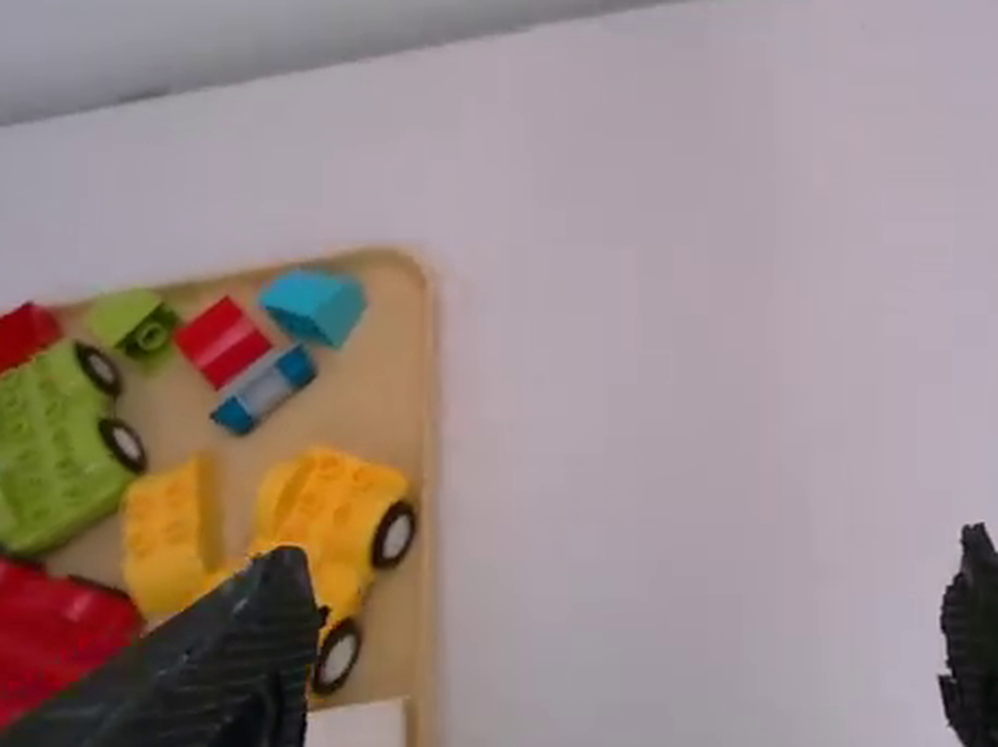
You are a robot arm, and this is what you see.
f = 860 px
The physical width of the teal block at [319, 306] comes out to 2 inches.
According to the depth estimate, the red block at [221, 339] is 15 inches from the camera.
